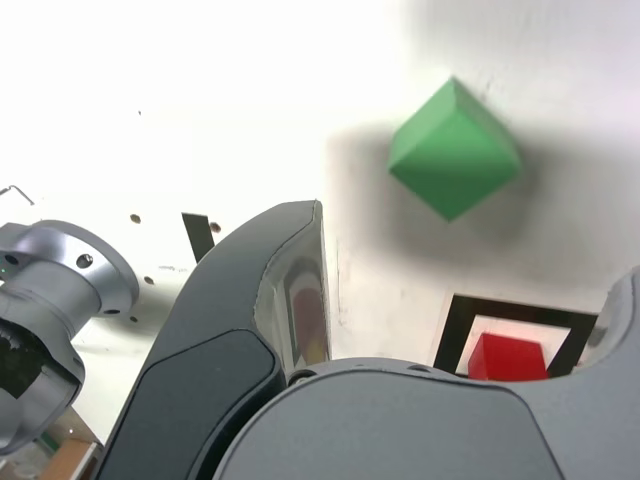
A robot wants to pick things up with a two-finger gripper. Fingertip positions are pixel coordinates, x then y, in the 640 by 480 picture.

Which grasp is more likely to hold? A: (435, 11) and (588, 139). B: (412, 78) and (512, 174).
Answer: B

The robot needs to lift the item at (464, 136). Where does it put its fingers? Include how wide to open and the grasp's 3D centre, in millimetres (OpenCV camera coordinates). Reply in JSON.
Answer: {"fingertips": [[388, 76], [507, 196]], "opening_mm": 86, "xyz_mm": [65, -49, 187]}

